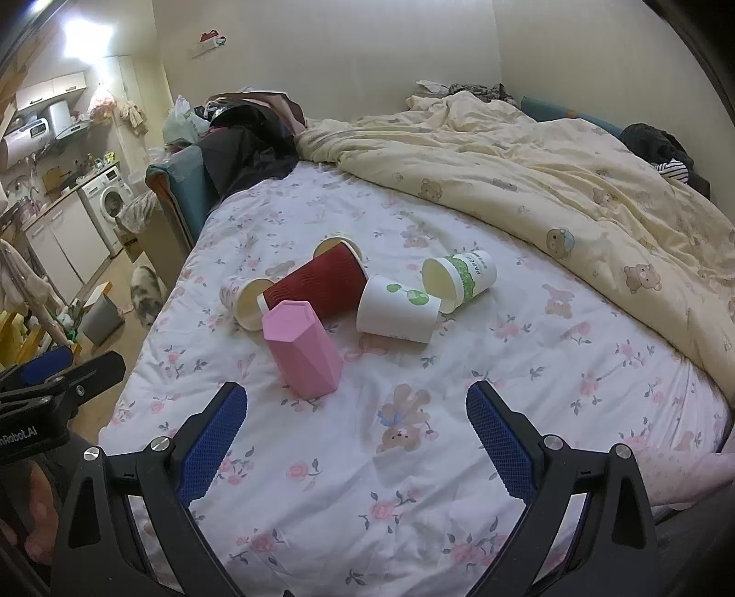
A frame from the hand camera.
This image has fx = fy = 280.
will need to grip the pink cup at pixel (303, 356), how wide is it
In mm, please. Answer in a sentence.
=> The real width of the pink cup at pixel (303, 356) is roughly 56 mm.
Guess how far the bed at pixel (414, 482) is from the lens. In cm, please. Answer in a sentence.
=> The bed at pixel (414, 482) is at a depth of 20 cm.
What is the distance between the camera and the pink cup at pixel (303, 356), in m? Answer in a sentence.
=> The range from the camera to the pink cup at pixel (303, 356) is 0.24 m.
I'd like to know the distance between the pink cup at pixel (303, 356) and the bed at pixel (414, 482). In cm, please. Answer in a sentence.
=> Measured point to point, the pink cup at pixel (303, 356) and the bed at pixel (414, 482) are 15 cm apart.
